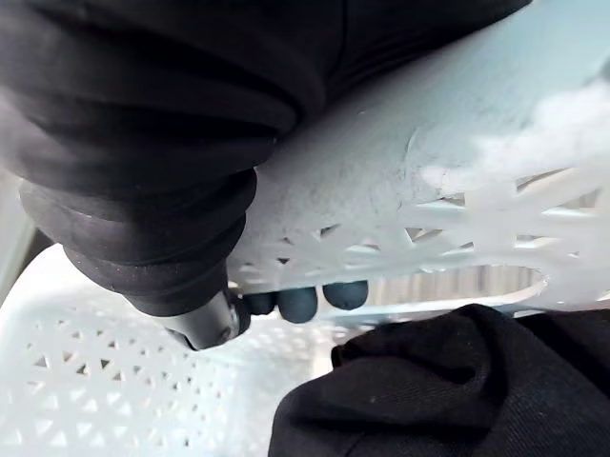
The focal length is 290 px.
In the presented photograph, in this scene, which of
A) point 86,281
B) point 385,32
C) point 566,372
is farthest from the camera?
point 86,281

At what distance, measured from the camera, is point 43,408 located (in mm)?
124

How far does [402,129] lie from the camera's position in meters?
0.060

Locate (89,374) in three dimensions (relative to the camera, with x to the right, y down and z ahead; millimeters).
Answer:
(-102, 66, 141)

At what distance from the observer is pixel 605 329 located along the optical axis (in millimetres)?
85

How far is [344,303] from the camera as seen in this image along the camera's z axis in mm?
106

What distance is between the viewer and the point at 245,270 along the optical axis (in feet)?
0.325

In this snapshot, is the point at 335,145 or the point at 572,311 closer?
the point at 335,145

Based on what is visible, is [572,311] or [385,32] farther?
[572,311]

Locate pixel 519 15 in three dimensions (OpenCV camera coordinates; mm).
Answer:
(38, -38, 48)

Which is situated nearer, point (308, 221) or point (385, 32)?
point (385, 32)

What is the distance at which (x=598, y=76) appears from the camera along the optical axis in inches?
1.88

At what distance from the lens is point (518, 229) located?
71 mm

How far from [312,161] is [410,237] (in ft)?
0.109

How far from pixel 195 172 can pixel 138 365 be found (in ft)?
0.524

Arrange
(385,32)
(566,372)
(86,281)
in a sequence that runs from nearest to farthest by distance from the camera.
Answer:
(385,32) → (566,372) → (86,281)

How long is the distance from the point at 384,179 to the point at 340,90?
0.070ft

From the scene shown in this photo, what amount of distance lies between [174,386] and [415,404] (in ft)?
0.513

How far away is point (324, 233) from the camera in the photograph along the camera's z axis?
3.15 inches

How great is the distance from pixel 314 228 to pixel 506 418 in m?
0.072

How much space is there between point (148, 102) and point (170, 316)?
5.5 cm

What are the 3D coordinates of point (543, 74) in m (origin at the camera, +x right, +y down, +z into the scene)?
(0.044, -0.029, 0.050)

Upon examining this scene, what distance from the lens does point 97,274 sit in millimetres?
62
